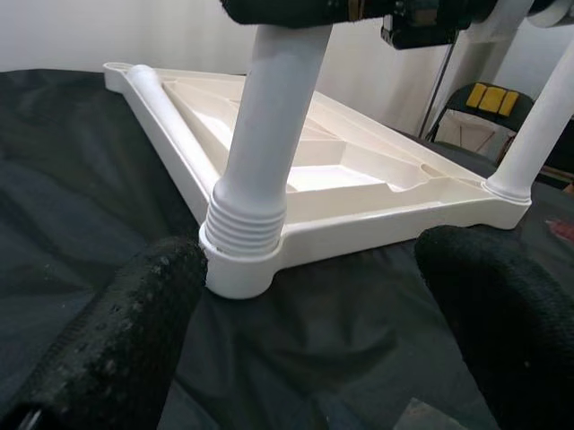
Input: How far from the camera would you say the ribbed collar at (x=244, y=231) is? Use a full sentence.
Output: The ribbed collar at (x=244, y=231) has a depth from the camera of 21.2 cm.
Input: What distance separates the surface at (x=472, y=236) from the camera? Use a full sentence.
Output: The picture puts the surface at (x=472, y=236) at a depth of 8.6 cm.
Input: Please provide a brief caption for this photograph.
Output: White plastic frame between black gripper fingers
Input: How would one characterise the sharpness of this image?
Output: Slightly soft and grainy
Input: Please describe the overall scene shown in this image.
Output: A white plastic frame with recessed compartments and tubular posts rests on a surface covered with dark, wrinkled material. Two black, textured gripper fingers extend into view from the lower corners, and dark equipment is partly visible along the top edge. Behind the frame are a pale backdrop and, on the right, a dark chair-like object with yellow patches.
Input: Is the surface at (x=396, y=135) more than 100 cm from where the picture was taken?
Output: No
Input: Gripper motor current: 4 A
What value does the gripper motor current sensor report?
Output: 4 A
